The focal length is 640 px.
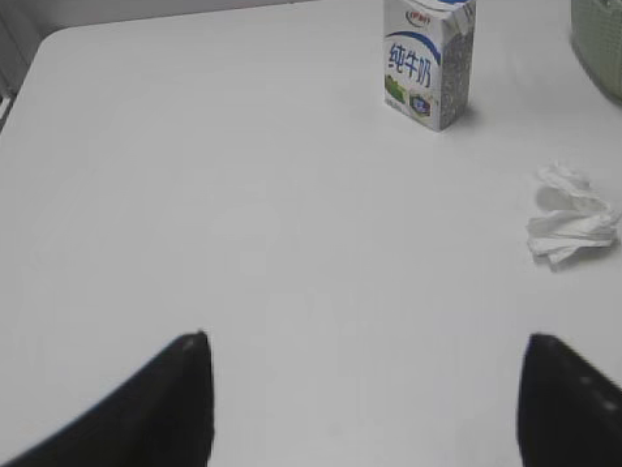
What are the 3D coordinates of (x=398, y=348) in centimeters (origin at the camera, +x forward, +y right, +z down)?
(38.0, 5.2, 6.8)

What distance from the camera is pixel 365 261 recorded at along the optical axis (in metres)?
0.428

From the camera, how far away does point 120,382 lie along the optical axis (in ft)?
1.278

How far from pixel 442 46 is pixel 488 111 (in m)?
0.094

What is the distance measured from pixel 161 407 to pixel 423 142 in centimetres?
43.2

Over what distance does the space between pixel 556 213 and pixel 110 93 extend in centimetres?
41.0

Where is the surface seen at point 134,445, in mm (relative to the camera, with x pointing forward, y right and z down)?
(87, -23, 28)

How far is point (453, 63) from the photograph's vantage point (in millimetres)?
466

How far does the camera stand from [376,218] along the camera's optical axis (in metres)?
0.452

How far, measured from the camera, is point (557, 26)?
58.9cm

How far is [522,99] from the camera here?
0.523 m

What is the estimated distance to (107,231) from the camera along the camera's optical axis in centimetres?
47.8

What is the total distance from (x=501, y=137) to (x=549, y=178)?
0.258 feet

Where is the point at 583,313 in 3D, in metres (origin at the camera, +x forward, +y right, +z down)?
(0.379, 0.163, 0.048)

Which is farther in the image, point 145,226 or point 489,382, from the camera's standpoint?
point 145,226

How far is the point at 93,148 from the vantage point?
0.548 metres

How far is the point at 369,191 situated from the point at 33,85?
35.9cm

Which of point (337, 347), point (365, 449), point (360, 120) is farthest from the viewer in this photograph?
point (360, 120)

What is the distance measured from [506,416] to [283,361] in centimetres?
13.0

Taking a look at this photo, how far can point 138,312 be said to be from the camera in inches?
16.68

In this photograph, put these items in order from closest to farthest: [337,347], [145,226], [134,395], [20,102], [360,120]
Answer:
[134,395] < [337,347] < [145,226] < [360,120] < [20,102]

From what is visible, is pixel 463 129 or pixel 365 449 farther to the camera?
pixel 463 129

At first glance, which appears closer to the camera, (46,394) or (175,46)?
(46,394)
